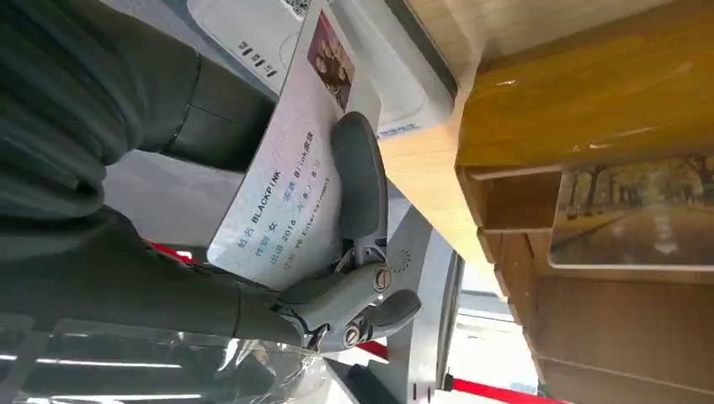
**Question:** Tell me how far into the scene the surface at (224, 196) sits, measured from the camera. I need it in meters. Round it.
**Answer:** 2.71 m

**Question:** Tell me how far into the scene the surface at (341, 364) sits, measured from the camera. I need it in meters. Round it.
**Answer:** 1.17 m

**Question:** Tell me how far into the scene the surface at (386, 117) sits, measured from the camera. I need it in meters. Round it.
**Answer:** 0.20 m

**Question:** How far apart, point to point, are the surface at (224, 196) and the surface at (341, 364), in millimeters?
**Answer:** 1902 mm

